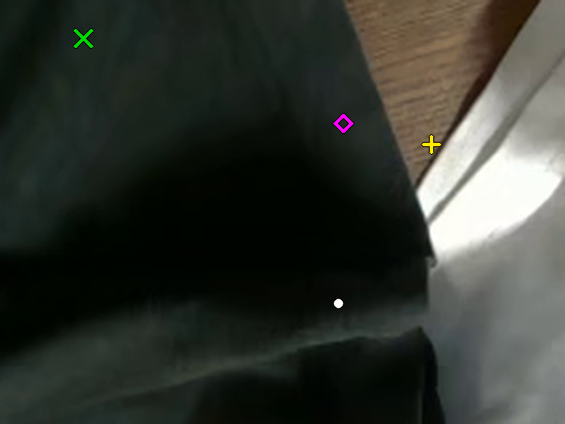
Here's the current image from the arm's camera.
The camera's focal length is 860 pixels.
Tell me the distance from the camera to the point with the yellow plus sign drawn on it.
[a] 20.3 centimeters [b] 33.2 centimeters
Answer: a
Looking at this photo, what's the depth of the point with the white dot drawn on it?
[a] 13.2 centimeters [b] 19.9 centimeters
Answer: b
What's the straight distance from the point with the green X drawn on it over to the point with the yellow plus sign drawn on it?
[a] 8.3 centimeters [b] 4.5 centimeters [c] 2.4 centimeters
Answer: a
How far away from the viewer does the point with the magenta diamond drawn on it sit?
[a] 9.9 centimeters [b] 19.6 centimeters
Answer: b
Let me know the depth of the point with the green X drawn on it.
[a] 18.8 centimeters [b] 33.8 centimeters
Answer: a
